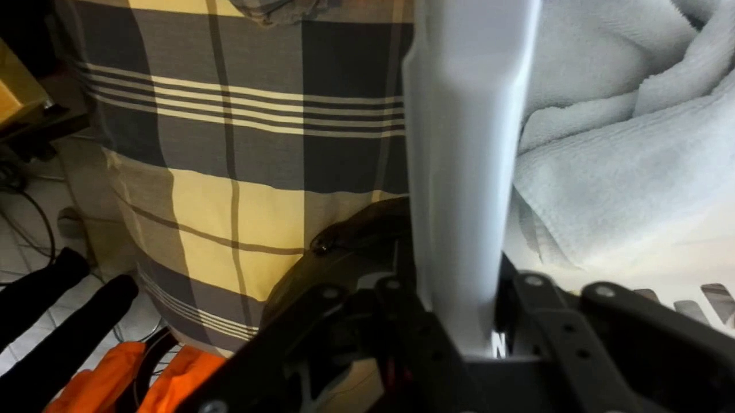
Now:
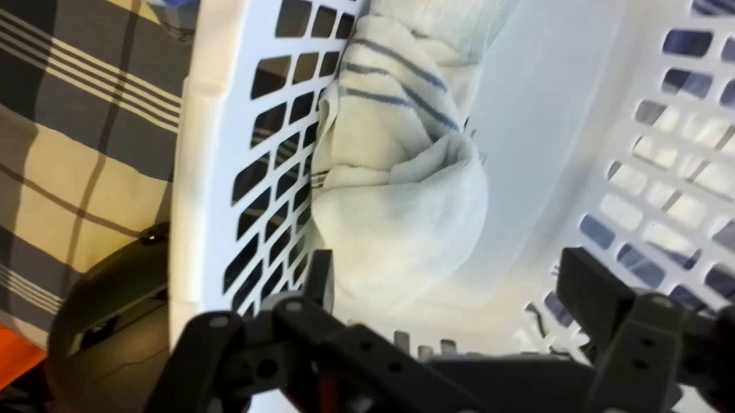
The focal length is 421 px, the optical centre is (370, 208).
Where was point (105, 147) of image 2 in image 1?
[235, 172]
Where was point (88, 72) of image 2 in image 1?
[193, 100]
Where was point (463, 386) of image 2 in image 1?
on the gripper
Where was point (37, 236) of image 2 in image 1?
[208, 274]
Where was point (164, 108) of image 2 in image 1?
[277, 111]
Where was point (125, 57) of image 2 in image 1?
[221, 69]
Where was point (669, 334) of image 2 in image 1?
on the gripper
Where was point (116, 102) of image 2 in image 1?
[229, 121]
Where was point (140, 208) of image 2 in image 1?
[286, 225]
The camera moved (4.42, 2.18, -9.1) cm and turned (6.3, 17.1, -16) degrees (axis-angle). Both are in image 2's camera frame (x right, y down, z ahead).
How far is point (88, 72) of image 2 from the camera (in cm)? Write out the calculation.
Same point in image 1: (193, 100)
Lens distortion: small
Corrected for the turn = (193, 100) rotated by (-6.3, -17.1, 16) degrees = (68, 63)
Shift in x = 68 - 88 = -20 px
Pixels from centre = 68 - 370 = -302 px
Depth = (focal length × move right - pixels from centre × move ahead) / shift = (421 × 4.42 - (-302) × (-9.1)) / (-20) = (1860.82 - 2748.2) / (-20) = -887.38 / (-20) = 44.4 cm
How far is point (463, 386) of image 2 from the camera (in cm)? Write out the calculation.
Same point in image 1: it moves with the camera, so can't triangulate
Estimated depth ≈ 8.9 cm
